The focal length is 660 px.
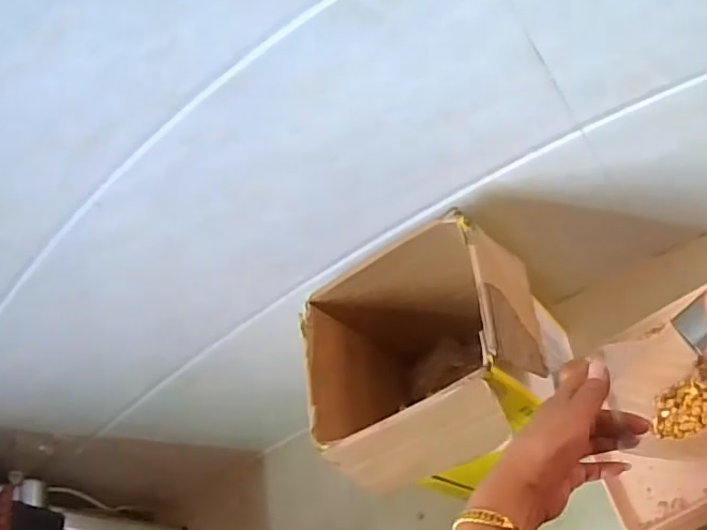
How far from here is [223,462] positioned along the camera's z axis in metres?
1.24

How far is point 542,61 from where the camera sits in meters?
0.62

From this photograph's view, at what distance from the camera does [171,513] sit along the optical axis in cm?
131.8

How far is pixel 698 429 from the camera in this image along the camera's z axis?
0.57 meters

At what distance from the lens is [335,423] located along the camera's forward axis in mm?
772

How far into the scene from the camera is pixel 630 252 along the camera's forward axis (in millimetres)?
899

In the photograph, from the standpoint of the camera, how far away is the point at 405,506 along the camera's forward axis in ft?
2.97

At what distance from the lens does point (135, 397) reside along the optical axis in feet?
3.60

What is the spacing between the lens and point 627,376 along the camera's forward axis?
661 mm
